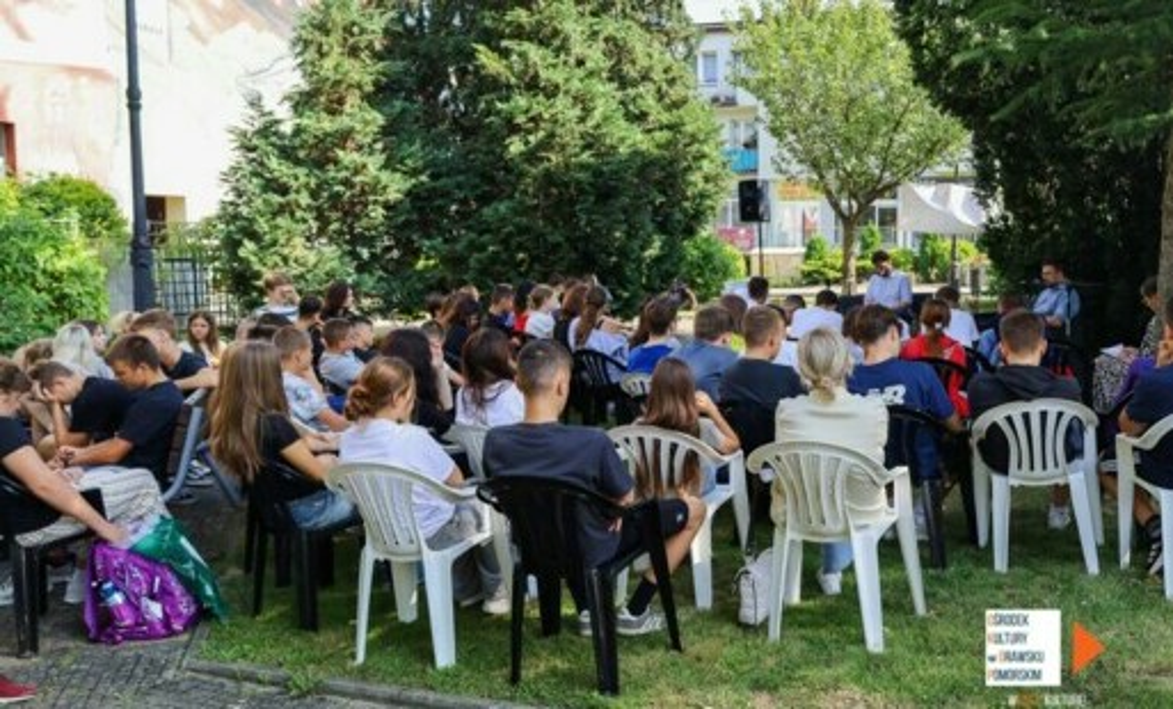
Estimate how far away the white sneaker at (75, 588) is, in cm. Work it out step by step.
Opposite edges: (79, 568), (72, 605)
Physical span across the line of sight ~ 19.7 cm
Span in the image = sqrt((79 - 72)**2 + (605 - 568)**2) = 38 px
Focal length ~ 1230 px
Depth = focal length * physical span / span in the image = 1230 * 19.7 / 38 = 637.7 cm
